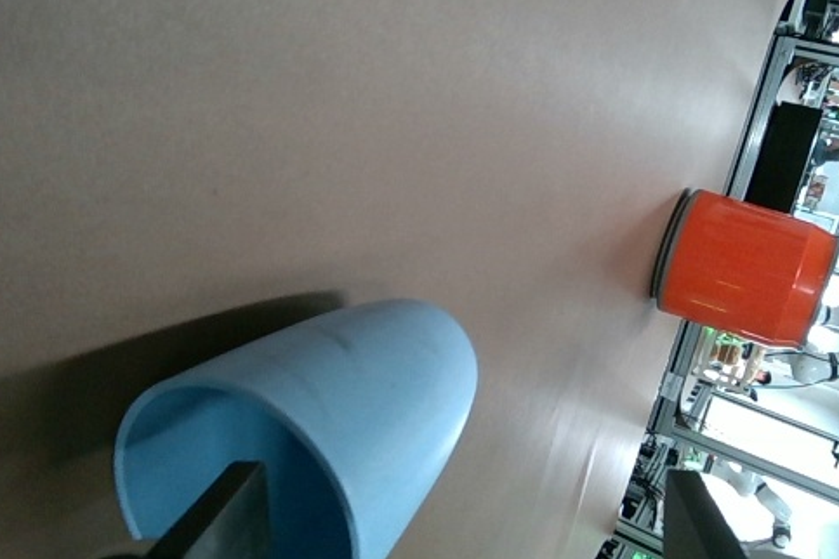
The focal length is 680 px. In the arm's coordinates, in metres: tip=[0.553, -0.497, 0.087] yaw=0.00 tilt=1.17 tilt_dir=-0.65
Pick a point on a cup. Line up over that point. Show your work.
Cup: pixel (322, 426)
Where the gripper would land: (369, 457)
Offset right in the image ≈ -0.005 m
Offset up in the image ≈ 0.013 m
Image right, in the arm's axes = (cos(yaw), sin(yaw)) = (cos(0.00), sin(0.00)) = (1.000, 0.000)
Image up, in the arm's axes = (-sin(yaw), cos(yaw)) = (0.000, 1.000)
Move = offset right * image right + offset up * image up = -0.005 * (1.000, 0.000) + 0.013 * (0.000, 1.000) = (-0.005, 0.013) m
New position = tip + move = (0.553, -0.497) + (-0.005, 0.013) = (0.548, -0.484) m
Length of the move = sqrt((-0.005)^2 + 0.013^2) = 0.014 m
Lined up before moving (within 0.02 m)? 0.014 < 0.02, so yes
